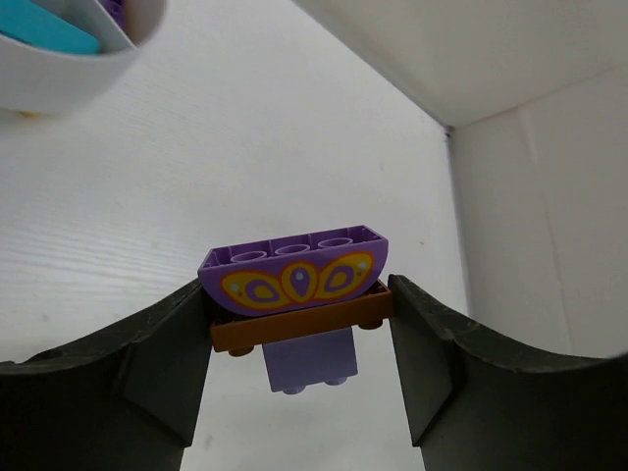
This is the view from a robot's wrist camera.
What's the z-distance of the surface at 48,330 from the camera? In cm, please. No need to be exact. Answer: About 24 cm.
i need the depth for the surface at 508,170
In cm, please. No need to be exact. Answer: About 81 cm.
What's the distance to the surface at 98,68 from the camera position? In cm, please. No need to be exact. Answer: About 21 cm.
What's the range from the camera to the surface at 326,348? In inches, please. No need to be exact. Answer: About 5 in.
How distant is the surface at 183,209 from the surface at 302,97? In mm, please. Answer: About 239 mm.
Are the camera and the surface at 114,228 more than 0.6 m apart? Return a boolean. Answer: False
